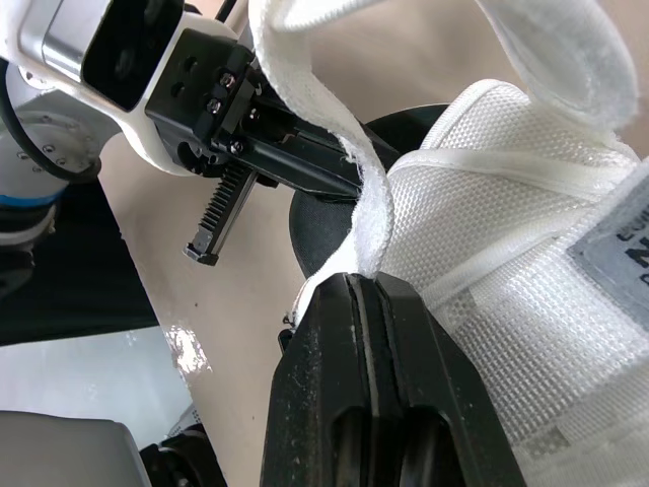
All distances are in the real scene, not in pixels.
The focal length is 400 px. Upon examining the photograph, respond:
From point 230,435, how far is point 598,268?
208 millimetres

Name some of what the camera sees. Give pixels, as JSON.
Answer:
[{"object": "white strap", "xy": [335, 133]}]

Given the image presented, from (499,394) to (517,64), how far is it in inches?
3.12

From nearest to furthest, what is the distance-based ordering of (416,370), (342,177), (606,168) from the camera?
(416,370) → (606,168) → (342,177)

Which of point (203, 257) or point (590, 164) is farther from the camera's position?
point (203, 257)

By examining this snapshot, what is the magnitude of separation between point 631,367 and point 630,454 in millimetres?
17

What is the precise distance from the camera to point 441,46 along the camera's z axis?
0.152 meters

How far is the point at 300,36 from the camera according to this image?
2.86 inches

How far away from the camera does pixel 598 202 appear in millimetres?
84

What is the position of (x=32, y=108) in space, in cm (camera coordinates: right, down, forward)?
(-13.3, -6.2, 17.8)

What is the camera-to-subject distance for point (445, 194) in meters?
0.112

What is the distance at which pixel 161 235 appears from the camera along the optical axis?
271mm

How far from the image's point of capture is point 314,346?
63mm

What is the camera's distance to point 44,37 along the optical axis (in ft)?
0.365

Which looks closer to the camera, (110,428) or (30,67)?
(30,67)

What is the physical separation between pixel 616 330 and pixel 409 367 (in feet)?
0.140

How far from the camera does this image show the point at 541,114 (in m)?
0.109

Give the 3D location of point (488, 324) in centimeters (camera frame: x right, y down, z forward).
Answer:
(3.7, 1.8, 8.9)
